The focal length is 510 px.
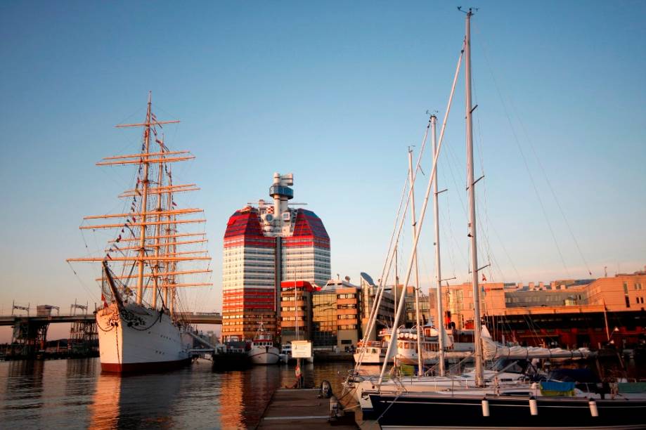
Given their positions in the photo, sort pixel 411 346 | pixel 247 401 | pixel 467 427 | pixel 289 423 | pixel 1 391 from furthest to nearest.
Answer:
pixel 411 346 → pixel 1 391 → pixel 247 401 → pixel 289 423 → pixel 467 427

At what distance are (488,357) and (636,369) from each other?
35.1 meters

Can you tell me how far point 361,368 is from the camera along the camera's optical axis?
6234 cm

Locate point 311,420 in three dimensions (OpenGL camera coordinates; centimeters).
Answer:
(-58, -995, -2469)

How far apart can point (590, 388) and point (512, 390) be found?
4277mm

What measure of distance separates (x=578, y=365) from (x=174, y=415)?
5615cm

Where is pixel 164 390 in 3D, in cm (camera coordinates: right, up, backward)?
(-1452, -1603, -4662)

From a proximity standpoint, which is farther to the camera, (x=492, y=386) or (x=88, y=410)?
(x=88, y=410)

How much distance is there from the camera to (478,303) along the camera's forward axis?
21172 mm

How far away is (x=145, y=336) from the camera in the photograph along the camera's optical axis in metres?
72.7

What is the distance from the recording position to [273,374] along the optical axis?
218 ft

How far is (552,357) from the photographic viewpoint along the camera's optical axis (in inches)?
2244

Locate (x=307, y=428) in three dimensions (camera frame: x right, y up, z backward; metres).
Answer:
(-0.69, -9.51, -22.67)

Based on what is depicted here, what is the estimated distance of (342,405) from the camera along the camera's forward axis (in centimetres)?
2875

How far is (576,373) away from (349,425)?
1050 cm

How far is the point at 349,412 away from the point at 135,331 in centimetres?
5131

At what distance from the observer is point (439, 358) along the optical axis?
1233 inches

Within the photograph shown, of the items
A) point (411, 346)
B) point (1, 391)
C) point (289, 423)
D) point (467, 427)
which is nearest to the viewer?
point (467, 427)

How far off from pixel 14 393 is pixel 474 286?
47.3 m

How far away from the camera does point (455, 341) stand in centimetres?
7706

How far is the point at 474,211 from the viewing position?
2198 centimetres

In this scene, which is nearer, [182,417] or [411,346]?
[182,417]

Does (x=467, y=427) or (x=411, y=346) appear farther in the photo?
(x=411, y=346)
